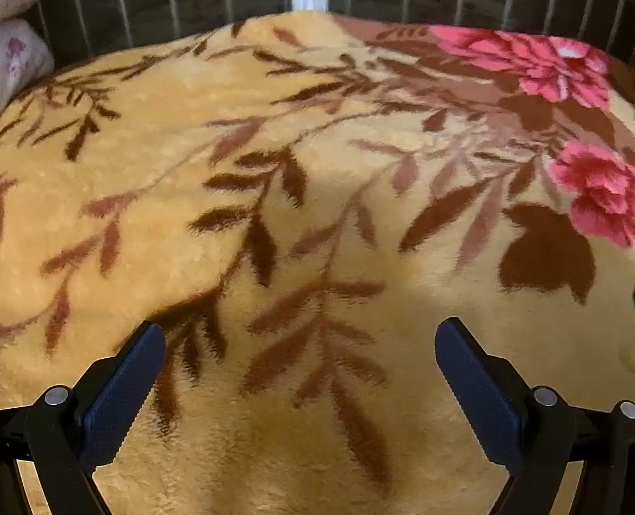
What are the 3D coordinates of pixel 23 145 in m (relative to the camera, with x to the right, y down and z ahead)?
(-0.298, -0.107, 0.248)

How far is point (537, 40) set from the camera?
41.9 cm

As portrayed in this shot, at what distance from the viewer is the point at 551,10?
1.512 feet

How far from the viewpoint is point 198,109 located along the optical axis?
0.295 m

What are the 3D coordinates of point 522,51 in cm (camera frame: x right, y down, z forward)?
(33.2, -31.8, 41.4)

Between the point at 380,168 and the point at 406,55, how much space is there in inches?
9.62

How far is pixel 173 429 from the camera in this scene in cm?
13.4

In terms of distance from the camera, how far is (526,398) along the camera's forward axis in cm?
7.1

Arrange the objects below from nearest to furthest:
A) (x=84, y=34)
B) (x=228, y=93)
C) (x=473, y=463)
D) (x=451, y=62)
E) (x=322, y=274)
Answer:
(x=473, y=463) → (x=322, y=274) → (x=228, y=93) → (x=451, y=62) → (x=84, y=34)

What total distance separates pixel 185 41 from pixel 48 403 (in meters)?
0.509

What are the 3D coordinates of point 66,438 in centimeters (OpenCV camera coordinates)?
(-5.2, 4.0, 5.3)

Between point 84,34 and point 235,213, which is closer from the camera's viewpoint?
point 235,213

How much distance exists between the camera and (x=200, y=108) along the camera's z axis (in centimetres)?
29.6

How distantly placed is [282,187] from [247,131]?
0.074 metres

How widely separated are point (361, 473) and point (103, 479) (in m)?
0.111

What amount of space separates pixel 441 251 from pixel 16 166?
37.0 cm

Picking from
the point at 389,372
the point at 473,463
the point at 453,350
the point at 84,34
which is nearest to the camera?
the point at 453,350

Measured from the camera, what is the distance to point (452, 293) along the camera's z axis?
0.195 metres

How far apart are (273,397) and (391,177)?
169mm

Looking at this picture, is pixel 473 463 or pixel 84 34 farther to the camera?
pixel 84 34

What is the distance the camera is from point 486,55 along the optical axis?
1.325 ft

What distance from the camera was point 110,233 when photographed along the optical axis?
199 millimetres
